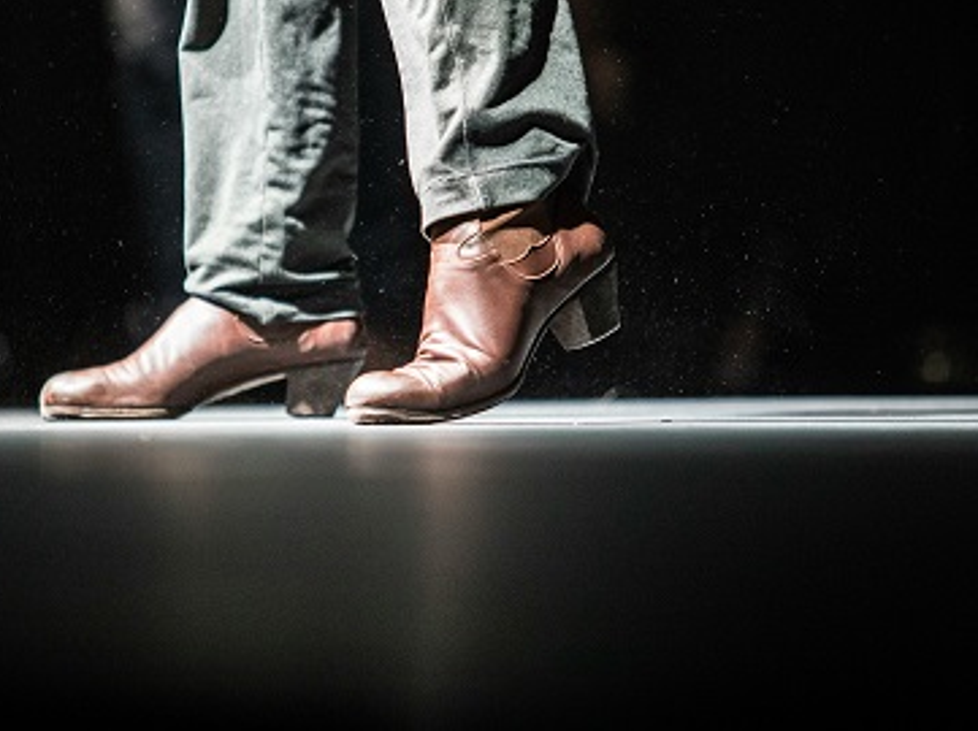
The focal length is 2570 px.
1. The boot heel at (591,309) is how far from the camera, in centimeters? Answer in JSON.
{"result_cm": 211.1}
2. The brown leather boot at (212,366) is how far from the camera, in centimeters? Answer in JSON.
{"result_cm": 221.0}
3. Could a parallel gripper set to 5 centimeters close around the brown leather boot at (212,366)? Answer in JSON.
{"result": false}
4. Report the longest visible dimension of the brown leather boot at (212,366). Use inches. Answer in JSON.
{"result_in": 11.0}
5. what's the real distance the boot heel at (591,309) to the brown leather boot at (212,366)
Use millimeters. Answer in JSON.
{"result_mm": 336}
